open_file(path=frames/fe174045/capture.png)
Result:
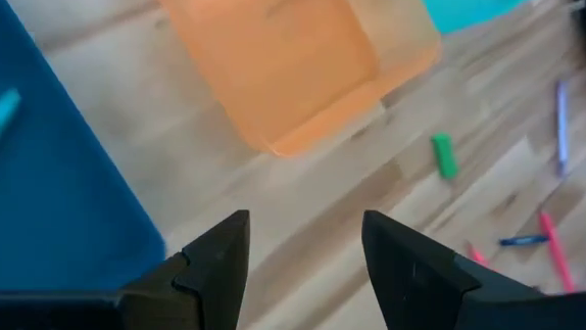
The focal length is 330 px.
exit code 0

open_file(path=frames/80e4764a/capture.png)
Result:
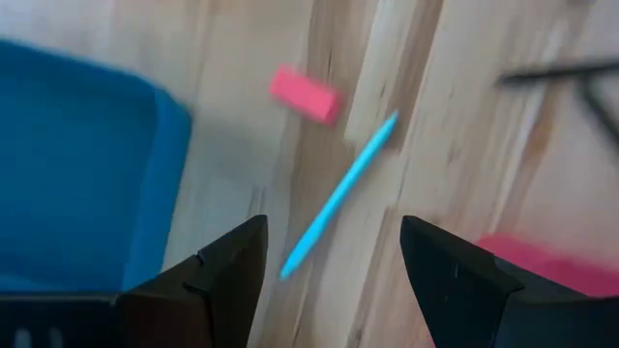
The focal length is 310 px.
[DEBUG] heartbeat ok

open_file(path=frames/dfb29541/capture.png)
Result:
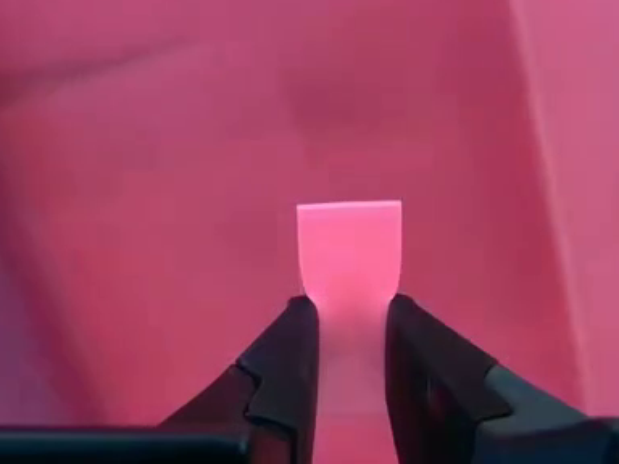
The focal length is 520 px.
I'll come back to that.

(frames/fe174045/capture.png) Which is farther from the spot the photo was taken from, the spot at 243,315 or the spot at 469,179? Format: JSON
{"estimate": "spot at 469,179"}

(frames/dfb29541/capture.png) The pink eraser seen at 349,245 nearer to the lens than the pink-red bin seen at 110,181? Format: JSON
{"estimate": true}

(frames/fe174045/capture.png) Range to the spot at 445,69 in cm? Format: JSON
{"estimate_cm": 38.5}

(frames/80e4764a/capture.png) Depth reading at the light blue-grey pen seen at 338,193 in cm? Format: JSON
{"estimate_cm": 23.0}

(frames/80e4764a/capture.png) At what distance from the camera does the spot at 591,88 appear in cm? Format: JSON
{"estimate_cm": 22.2}

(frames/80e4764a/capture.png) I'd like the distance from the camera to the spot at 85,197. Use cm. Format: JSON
{"estimate_cm": 23.4}

